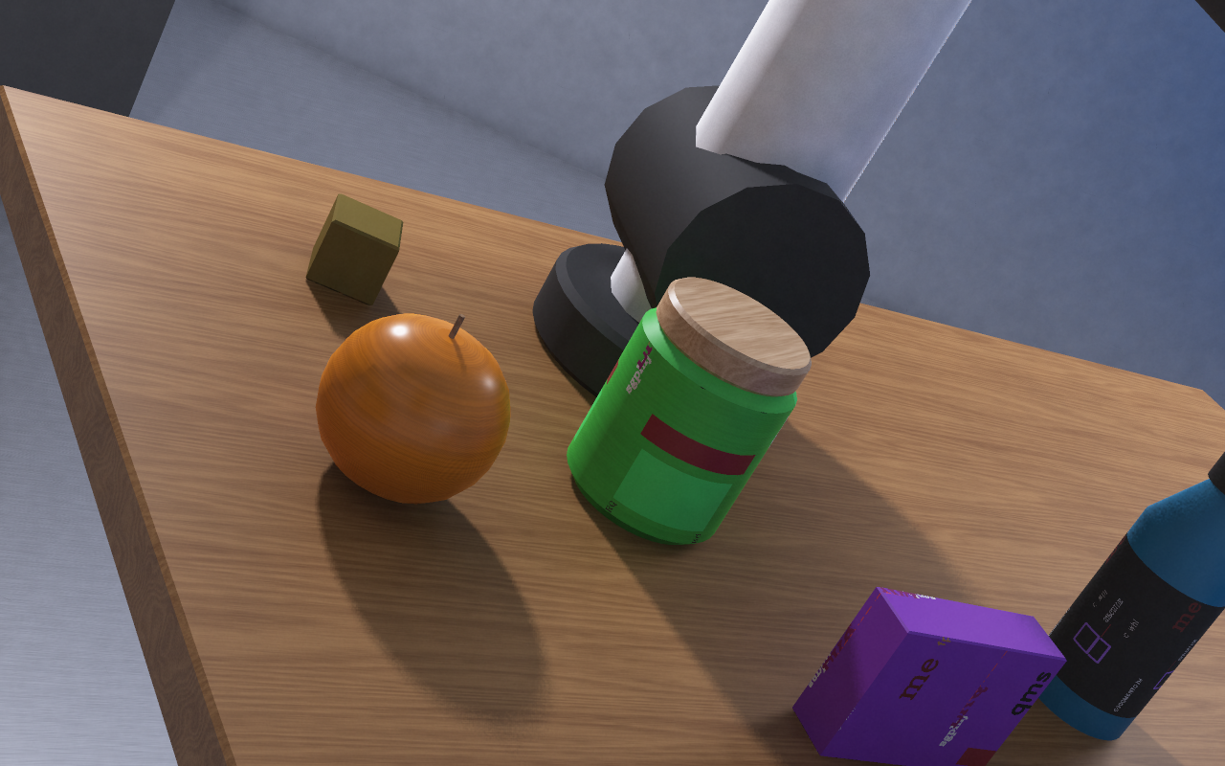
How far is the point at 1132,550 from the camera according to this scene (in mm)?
781

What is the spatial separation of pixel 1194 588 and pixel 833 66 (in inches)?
11.32

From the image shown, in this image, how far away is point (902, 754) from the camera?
694 mm

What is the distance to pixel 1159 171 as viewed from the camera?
4002 mm

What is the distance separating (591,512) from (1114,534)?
1.392 ft

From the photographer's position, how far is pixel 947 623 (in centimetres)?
67.0

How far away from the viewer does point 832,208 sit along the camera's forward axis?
0.809m

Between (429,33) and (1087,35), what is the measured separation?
146.8 centimetres

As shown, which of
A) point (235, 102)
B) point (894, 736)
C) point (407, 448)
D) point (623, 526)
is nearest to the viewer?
point (407, 448)

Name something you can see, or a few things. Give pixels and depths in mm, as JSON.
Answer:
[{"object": "cube", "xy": [355, 250], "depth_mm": 799}, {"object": "box", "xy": [926, 682], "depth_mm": 671}]

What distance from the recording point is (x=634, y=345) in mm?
741

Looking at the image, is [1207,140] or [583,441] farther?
[1207,140]

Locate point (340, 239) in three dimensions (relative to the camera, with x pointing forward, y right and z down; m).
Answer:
(0.796, -0.127, -0.067)

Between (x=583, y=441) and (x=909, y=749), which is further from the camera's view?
(x=583, y=441)

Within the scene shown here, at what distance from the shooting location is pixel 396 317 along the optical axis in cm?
66.8

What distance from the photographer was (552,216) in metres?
3.565

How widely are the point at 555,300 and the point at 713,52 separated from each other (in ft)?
9.901

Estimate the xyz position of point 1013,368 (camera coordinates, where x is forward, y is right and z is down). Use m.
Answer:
(1.213, 0.284, -0.011)
